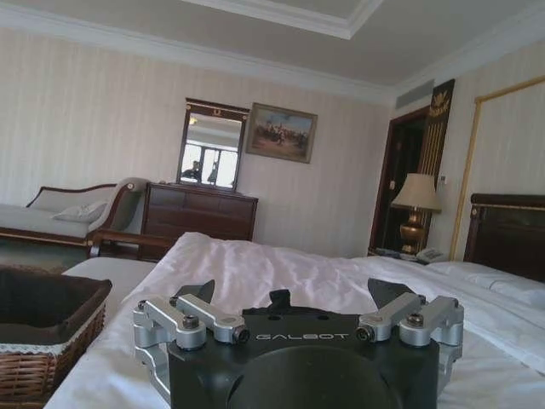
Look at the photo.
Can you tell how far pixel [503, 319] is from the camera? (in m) 1.082m
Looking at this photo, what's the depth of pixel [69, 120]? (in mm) 3616mm
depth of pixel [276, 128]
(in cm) 398.4cm
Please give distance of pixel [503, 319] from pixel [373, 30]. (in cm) 263.9cm
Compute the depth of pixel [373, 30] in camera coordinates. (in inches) 114.2in
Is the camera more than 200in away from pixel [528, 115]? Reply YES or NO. NO
